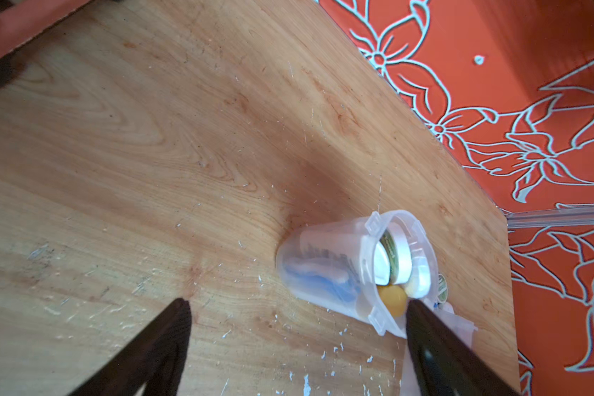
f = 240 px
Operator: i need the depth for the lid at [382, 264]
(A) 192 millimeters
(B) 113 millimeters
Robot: (A) 192 millimeters
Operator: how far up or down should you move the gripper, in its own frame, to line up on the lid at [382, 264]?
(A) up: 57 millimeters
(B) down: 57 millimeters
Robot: (B) down: 57 millimeters
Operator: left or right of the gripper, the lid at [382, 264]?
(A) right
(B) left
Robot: (A) right
